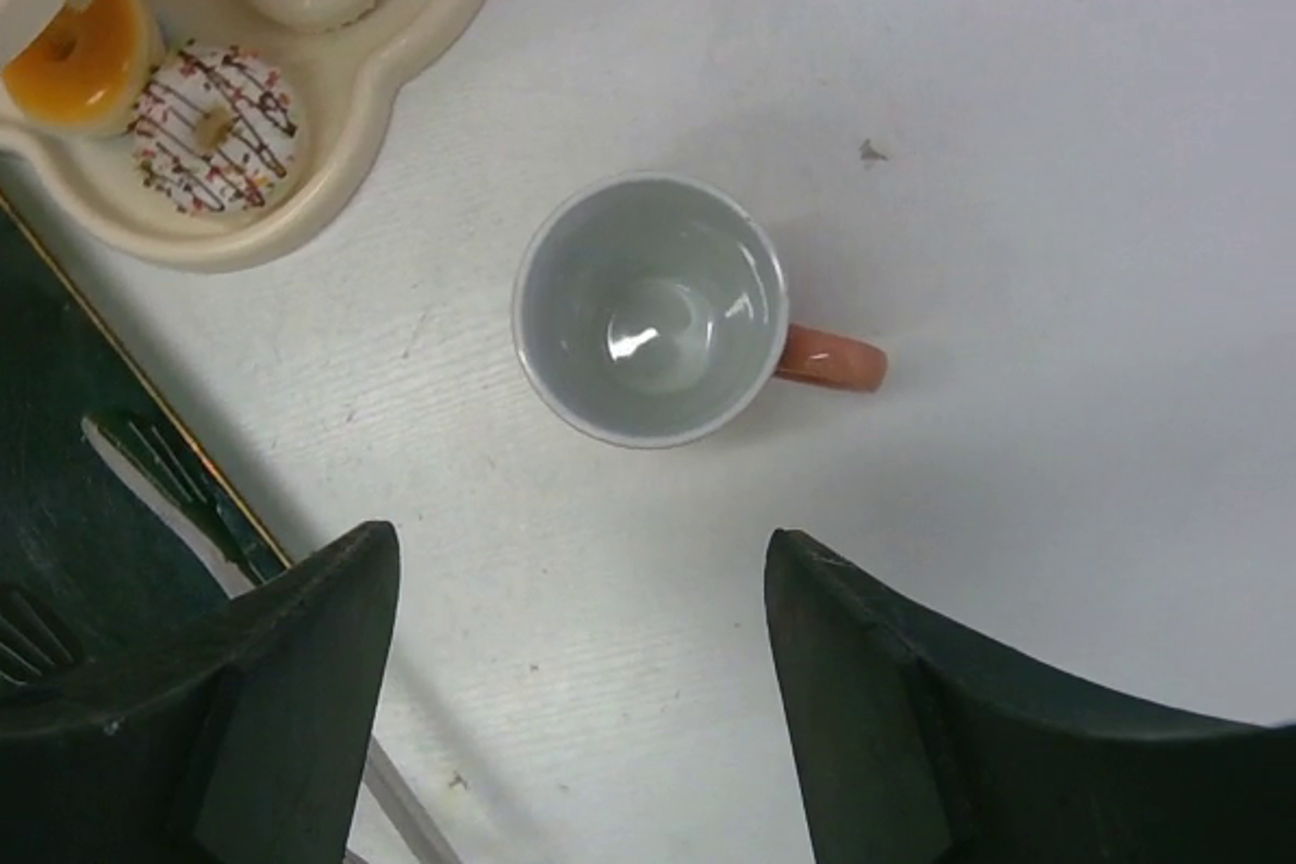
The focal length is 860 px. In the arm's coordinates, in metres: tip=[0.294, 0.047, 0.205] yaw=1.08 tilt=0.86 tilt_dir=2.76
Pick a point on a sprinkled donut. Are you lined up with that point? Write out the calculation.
Sprinkled donut: at (218, 113)
Spot straight below the gripper: (646, 473)
Offset right in the image ≈ -0.167 m
Offset up in the image ≈ 0.141 m
Image right, in the arm's axes = (cos(yaw), sin(yaw)) = (cos(1.08), sin(1.08)) = (0.471, 0.882)
Image up, in the arm's axes = (-sin(yaw), cos(yaw)) = (-0.882, 0.471)
Move = offset right × image right + offset up × image up = -0.167 × (0.471, 0.882) + 0.141 × (-0.882, 0.471) = (-0.203, -0.081) m
Goal = tip + move = (0.294, 0.047) + (-0.203, -0.081) = (0.091, -0.034) m
Distance to move = √((-0.203)² + (-0.081)²) = 0.219 m
Lined up (within 0.02 m)? 0.219 ≥ 0.02, so no
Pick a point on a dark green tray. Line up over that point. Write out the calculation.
Dark green tray: at (16, 502)
Spot straight below the gripper: (646, 473)
Offset right in the image ≈ -0.282 m
Offset up in the image ≈ -0.017 m
Image right, in the arm's axes = (cos(yaw), sin(yaw)) = (cos(1.08), sin(1.08)) = (0.471, 0.882)
Image up, in the arm's axes = (-sin(yaw), cos(yaw)) = (-0.882, 0.471)
Move = offset right × image right + offset up × image up = -0.282 × (0.471, 0.882) + (-0.017) × (-0.882, 0.471) = (-0.118, -0.257) m
Goal = tip + move = (0.294, 0.047) + (-0.118, -0.257) = (0.176, -0.210) m
Distance to move = √((-0.118)² + (-0.257)²) = 0.283 m
Lined up to begin with (within 0.02 m)? 0.283 ≥ 0.02, so no
